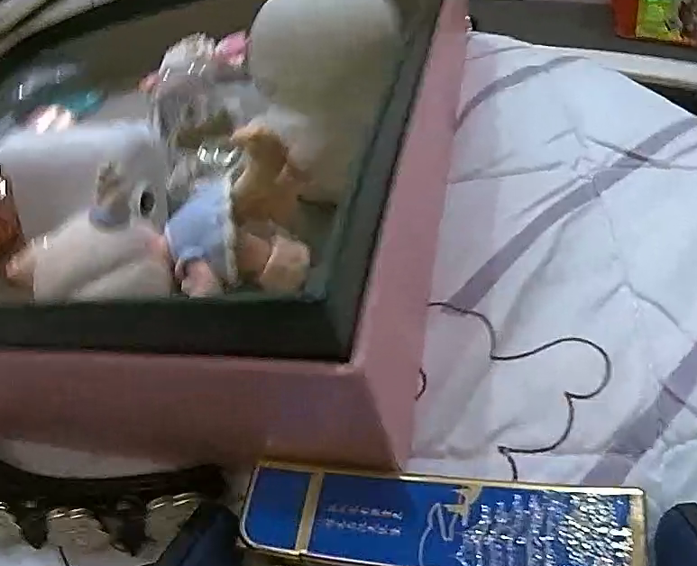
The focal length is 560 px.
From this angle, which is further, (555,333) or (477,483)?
(555,333)

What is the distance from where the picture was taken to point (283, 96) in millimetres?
149

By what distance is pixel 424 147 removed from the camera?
13.9cm

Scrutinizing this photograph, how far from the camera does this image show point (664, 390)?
0.367 ft

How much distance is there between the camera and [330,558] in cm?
9.4

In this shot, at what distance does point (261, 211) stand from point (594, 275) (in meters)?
0.09

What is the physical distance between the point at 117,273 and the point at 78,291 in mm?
11

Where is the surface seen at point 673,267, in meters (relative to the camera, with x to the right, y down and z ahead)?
(0.088, -0.007, 0.135)

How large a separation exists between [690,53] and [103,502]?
1.13 metres

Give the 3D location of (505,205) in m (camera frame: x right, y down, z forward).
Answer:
(0.046, -0.024, 0.162)

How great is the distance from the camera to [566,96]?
0.20 metres

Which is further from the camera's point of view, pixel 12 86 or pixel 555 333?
pixel 12 86

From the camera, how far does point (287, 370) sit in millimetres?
86

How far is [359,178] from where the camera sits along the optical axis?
92 mm

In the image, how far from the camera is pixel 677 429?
105mm

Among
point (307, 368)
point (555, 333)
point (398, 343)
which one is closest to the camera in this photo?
point (307, 368)

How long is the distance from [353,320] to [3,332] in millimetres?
73

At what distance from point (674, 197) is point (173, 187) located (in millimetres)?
151

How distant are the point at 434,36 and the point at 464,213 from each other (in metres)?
0.06

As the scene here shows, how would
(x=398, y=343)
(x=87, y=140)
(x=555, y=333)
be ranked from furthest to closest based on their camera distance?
(x=87, y=140), (x=555, y=333), (x=398, y=343)

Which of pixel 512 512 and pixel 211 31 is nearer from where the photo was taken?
pixel 512 512

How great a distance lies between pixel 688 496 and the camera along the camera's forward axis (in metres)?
0.09

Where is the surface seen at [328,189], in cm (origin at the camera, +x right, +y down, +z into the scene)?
(-0.6, -2.8, 16.7)
